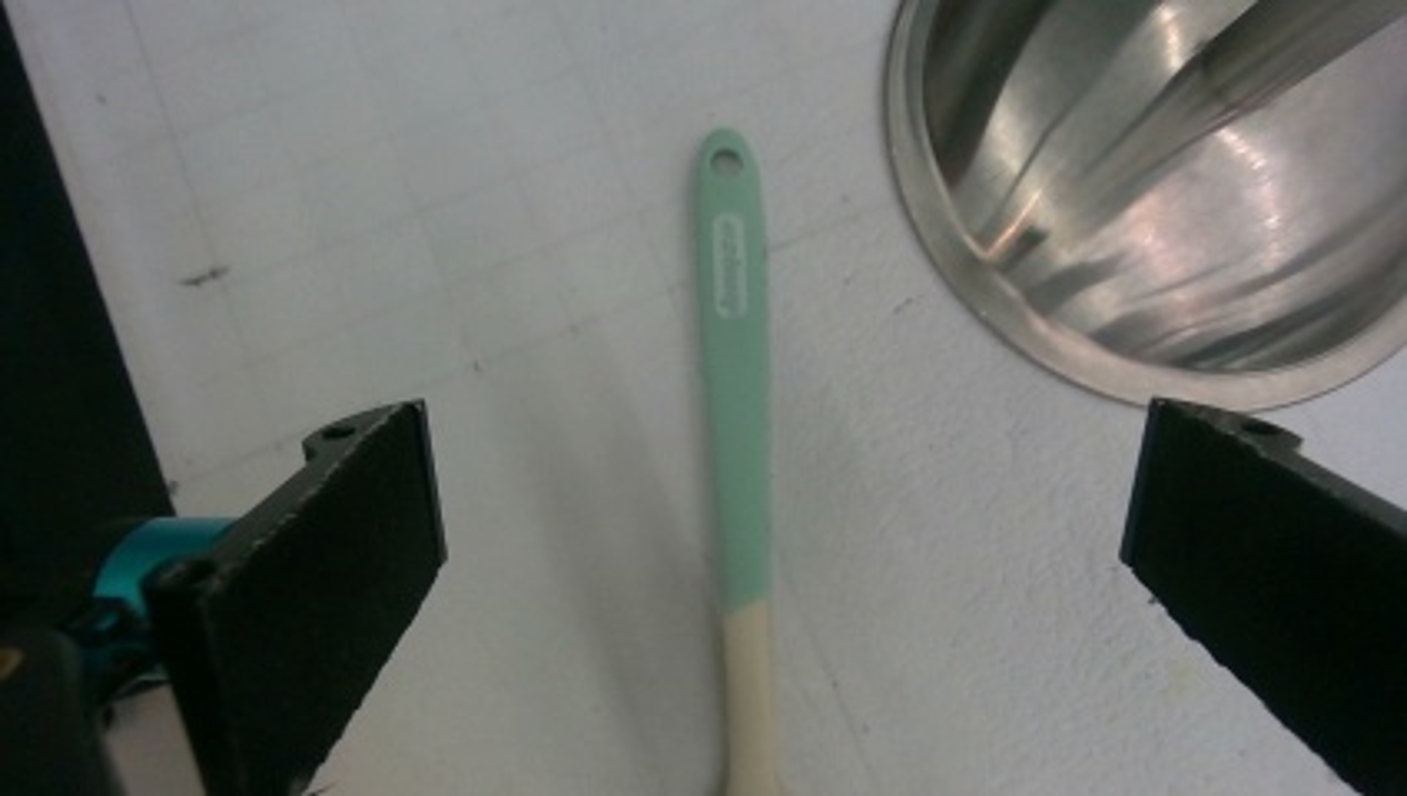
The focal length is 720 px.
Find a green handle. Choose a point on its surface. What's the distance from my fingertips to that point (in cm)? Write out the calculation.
Where the fingertips would meet: pixel (761, 438), depth ≈ 11.2 cm
Green handle: pixel (731, 230), depth ≈ 16.9 cm
Ahead = object depth - fingertip depth = 16.9 - 11.2 = 5.7 cm
Right of the fingertips ≈ -0.2 cm
Down from the fingertips ≈ -4.5 cm
Straight-line distance = √(ahead² + right² + down²) = √(5.7² + (-0.2)² + (-4.5)²) = 7.3 cm
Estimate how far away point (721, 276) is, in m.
0.168
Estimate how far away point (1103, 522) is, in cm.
16.5
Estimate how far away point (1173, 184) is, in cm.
16.8
